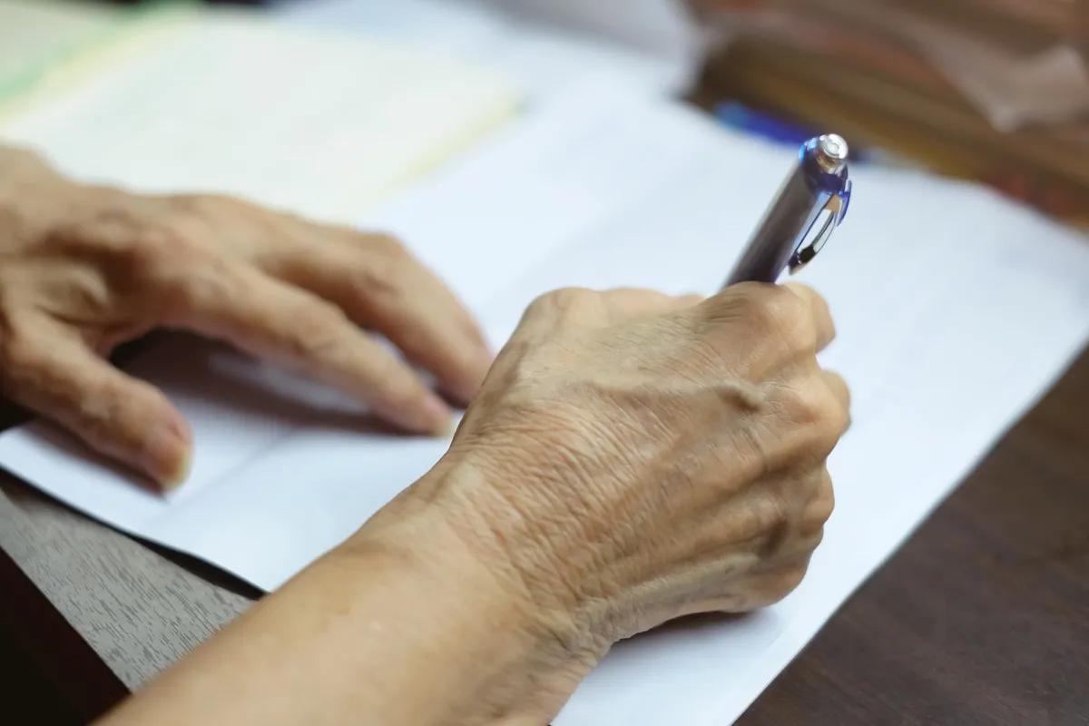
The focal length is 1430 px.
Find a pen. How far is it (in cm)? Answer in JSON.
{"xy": [799, 213], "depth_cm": 35.0}
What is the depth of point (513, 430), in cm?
35.1
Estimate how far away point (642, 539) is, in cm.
34.7
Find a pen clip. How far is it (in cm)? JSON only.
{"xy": [824, 230], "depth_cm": 35.7}
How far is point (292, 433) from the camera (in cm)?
43.3
